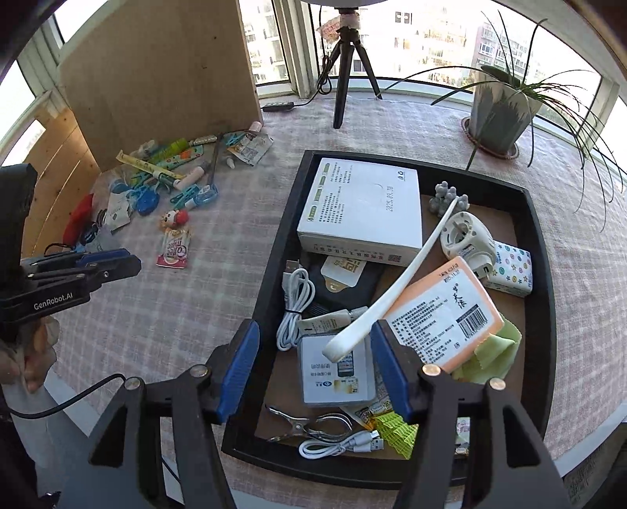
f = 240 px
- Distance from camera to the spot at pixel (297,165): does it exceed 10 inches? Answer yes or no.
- yes
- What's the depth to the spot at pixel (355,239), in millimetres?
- about 219 millimetres
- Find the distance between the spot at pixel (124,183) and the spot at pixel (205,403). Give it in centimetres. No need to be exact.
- about 56 centimetres
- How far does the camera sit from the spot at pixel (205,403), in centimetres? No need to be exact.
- about 6 centimetres
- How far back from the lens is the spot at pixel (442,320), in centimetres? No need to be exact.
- about 18 centimetres
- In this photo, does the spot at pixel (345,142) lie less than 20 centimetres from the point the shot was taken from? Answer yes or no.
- no
